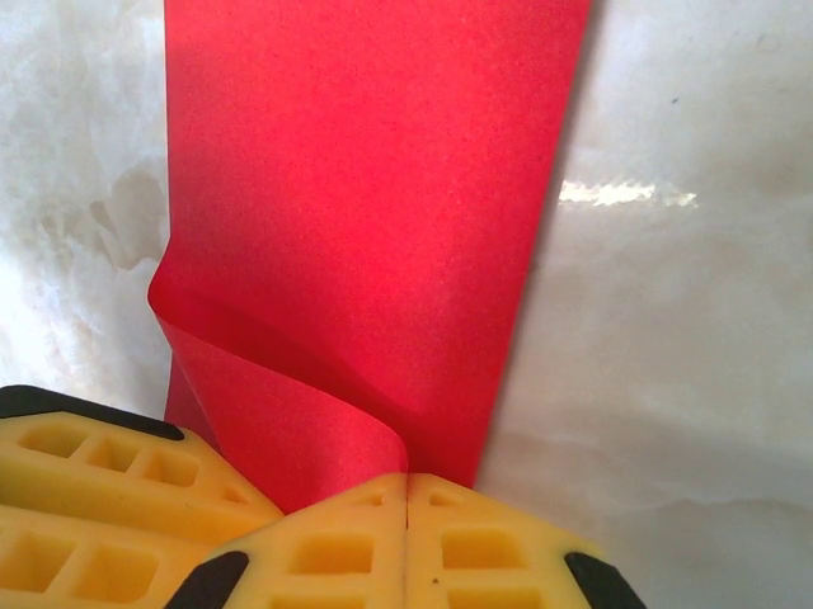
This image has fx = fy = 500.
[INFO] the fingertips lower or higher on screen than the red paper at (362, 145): lower
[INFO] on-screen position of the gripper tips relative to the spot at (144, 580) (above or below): above
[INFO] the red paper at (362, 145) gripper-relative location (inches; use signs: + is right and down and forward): [-0.3, -2.4, 0.9]
